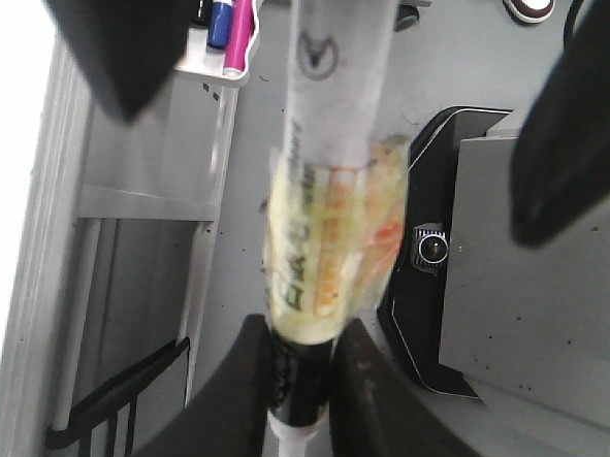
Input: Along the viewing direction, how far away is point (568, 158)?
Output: 5.7 centimeters
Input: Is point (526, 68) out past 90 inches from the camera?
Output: no
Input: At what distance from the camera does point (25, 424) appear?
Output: 22.3 centimeters
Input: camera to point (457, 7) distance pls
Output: 104.1 centimeters
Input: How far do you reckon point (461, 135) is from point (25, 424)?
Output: 84.0 centimeters
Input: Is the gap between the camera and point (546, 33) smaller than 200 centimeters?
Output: yes
